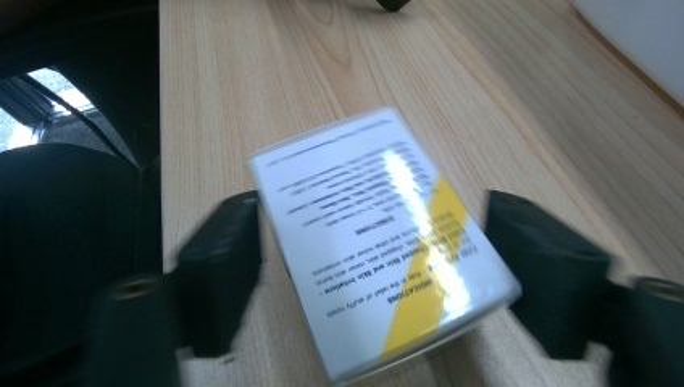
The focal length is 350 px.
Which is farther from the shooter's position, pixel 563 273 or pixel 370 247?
pixel 370 247

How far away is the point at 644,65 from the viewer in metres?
0.164

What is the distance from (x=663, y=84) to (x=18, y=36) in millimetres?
416

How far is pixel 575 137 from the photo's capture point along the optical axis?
5.84 inches

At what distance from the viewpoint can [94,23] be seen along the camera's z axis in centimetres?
26.7

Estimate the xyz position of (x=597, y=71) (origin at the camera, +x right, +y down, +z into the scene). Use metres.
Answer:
(0.123, -0.058, 0.166)

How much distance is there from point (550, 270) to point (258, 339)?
93 mm

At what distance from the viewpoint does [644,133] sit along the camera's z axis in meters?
0.146

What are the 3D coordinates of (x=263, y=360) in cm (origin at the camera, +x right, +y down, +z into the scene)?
(-2.6, 5.5, 11.5)

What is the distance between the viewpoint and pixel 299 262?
3.66 inches

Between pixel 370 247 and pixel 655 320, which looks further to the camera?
pixel 370 247

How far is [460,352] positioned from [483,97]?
0.375ft

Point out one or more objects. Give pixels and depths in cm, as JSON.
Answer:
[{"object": "wooden table", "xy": [242, 79], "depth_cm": 18.8}]

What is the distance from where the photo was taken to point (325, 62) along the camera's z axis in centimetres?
18.9

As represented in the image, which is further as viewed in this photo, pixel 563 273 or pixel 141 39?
pixel 141 39

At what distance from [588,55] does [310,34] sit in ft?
0.478

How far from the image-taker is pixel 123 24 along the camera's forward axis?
27.1 cm

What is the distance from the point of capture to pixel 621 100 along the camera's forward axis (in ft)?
0.512
